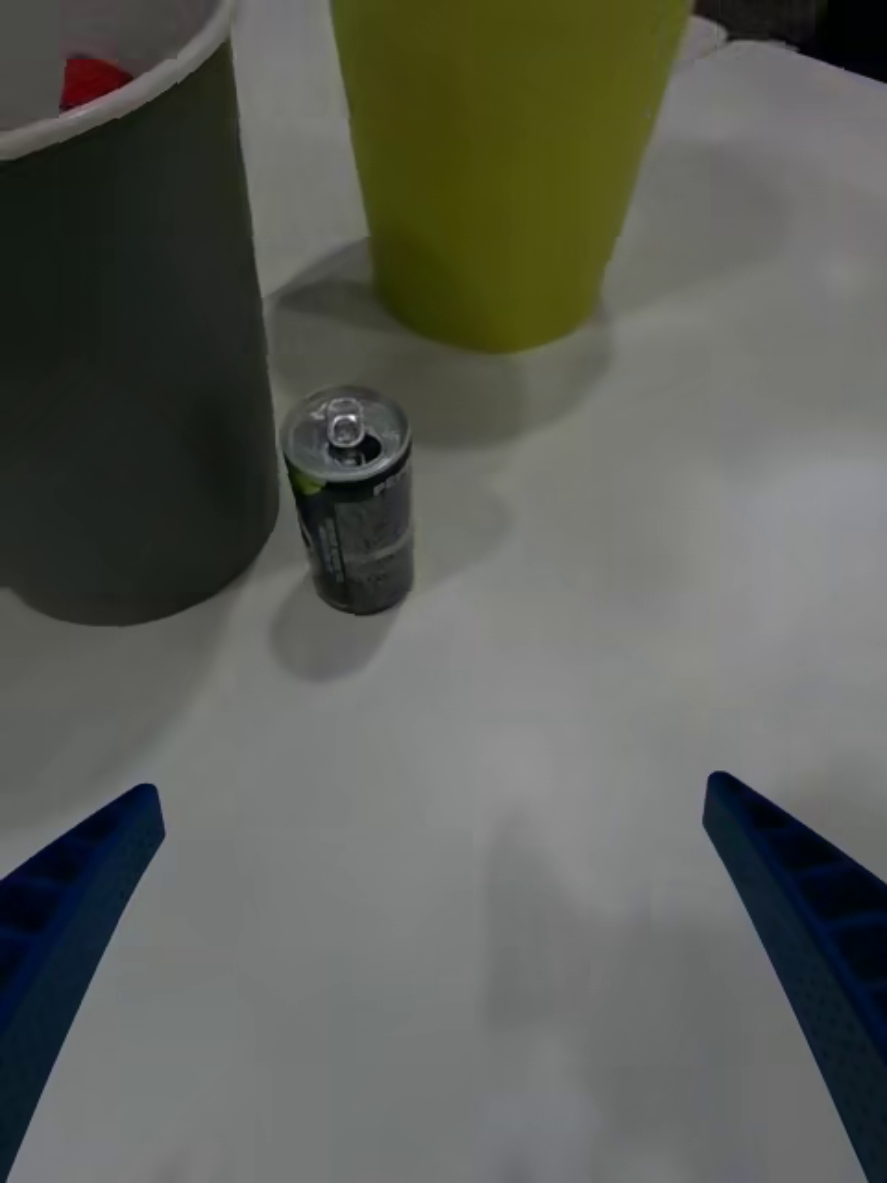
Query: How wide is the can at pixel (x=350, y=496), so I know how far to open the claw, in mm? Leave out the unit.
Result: 48
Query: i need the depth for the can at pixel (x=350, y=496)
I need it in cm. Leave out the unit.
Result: 28.4
